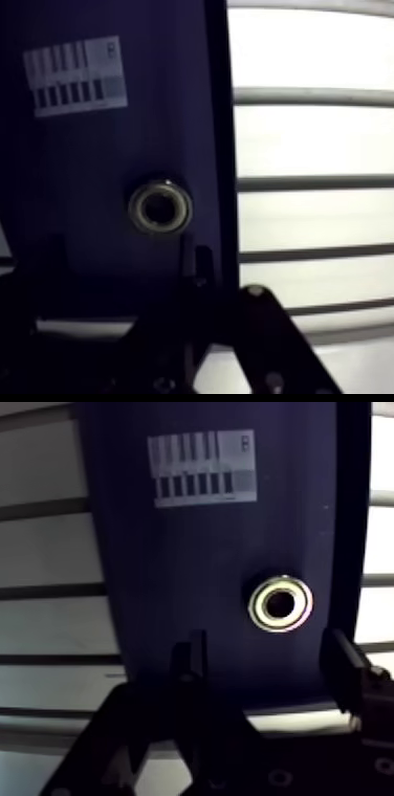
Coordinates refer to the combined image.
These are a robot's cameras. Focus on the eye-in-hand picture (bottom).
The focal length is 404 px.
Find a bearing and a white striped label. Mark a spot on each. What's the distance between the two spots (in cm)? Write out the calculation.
Bearing: at (281, 603), depth ≈ 21.7 cm
White striped label: at (203, 467), depth ≈ 18.5 cm
Offset in the image plane ≈ 7.8 cm
Depth offset = 21.7 − 18.5 = 3.2 cm
Distance = √(offset in the image plane² + depth offset²) = √(7.8² + 3.2²) = 8.4 cm
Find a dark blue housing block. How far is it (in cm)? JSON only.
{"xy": [171, 559], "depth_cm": 20.8}
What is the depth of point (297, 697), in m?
0.243
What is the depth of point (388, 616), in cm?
23.4
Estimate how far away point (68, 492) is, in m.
0.197
